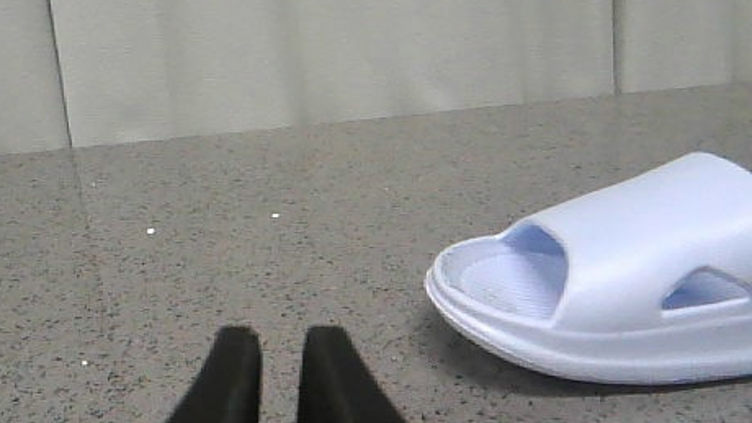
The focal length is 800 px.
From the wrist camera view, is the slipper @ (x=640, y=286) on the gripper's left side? No
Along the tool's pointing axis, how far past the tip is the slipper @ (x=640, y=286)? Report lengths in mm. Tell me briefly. Roughly 144 millimeters.
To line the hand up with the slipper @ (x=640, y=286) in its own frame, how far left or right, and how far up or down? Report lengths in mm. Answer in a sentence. Move 124 millimeters to the right and 67 millimeters down.
